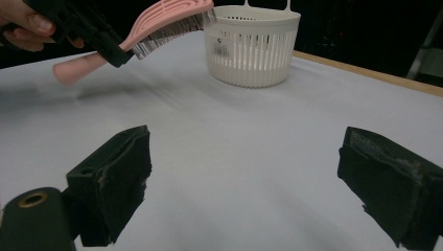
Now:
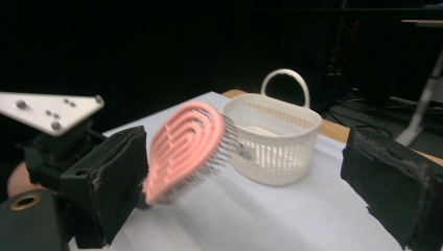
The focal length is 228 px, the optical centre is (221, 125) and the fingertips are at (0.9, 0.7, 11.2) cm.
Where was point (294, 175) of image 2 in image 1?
[271, 76]
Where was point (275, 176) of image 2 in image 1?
[251, 75]
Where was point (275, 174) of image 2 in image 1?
[251, 73]
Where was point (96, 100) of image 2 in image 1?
out of view
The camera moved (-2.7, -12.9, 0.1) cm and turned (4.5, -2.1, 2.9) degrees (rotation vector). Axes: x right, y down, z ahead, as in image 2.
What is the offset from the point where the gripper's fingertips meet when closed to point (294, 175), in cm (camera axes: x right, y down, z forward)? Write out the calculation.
Same point in image 1: (271, 76)
Lens distortion: small
With the camera's turn undone = (271, 76) rotated by (-4.5, 2.1, -2.9) degrees = (277, 91)
Parallax in y = 91 - 175 = -84 px
Pixels from centre = 91 - 125 = -34 px
Depth = (focal length · move down - pixels from centre · move ahead) / parallax = (228 · (-12.9) - (-34) · 0.1) / (-84) = (-2941.2 - (-3.4)) / (-84) = -2937.8 / (-84) = 35.0 cm
Right of the camera = (x - centre x) · depth / focal length = (294 - 221) · 35.0 / 228 = 11.2 cm
Down from the camera = (y - centre y) · depth / focal length = (175 - 125) · 35.0 / 228 = 7.7 cm
Offset = (right, down, depth) - fingertips = (11.2, 7.7, 35.0) - (0.9, 0.7, 11.2) = (10.3, 7.0, 23.8) cm
Between the fingers? no
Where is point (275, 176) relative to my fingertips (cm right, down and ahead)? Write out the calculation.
Same point in image 1: (251, 75)
Lens distortion: small
With the camera's turn undone = (251, 75) rotated by (-4.5, 2.1, -2.9) degrees = (257, 92)
Parallax in y = 92 - 176 = -84 px
Pixels from centre = 92 - 125 = -33 px
Depth = (focal length · move down - pixels from centre · move ahead) / parallax = (228 · (-12.9) - (-33) · 0.1) / (-84) = (-2941.2 - (-3.3)) / (-84) = -2937.9 / (-84) = 35.0 cm
Right of the camera = (x - centre x) · depth / focal length = (275 - 221) · 35.0 / 228 = 8.3 cm
Down from the camera = (y - centre y) · depth / focal length = (176 - 125) · 35.0 / 228 = 7.8 cm
Offset = (right, down, depth) - fingertips = (8.3, 7.8, 35.0) - (0.9, 0.7, 11.2) = (7.4, 7.1, 23.8) cm
Between the fingers? no
